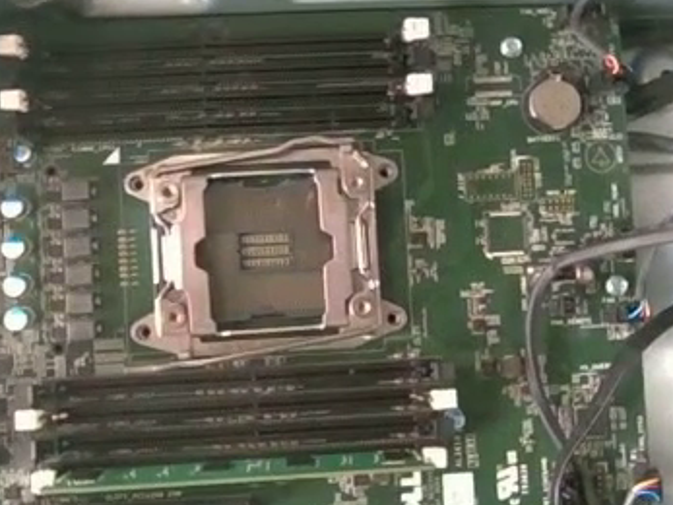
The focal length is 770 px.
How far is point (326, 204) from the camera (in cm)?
28.8
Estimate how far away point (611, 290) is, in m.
0.295
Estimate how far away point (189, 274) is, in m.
0.282
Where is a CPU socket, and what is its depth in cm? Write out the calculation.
Location: (266, 251)
Edge pixels: (155, 255), (377, 241)
Size in pixels = √((377 - 155)² + (255 - 241)²) = 222 px
True size ≈ 8.4 cm
Depth = focal length · true size / size in pixels = 770 · 8.4 / 222 = 29.1 cm
